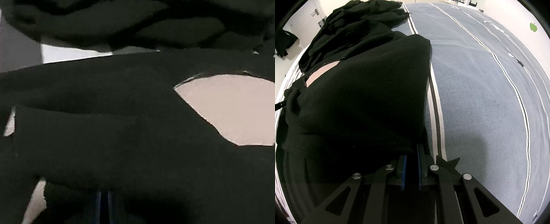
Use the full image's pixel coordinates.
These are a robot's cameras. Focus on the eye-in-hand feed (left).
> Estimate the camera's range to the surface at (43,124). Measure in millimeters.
132 mm
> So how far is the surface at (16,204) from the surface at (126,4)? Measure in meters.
0.17 m
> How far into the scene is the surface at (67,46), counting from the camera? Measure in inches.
8 in
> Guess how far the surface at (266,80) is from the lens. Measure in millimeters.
232 mm
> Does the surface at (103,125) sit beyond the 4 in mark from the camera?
yes
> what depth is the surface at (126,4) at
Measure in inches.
8 in
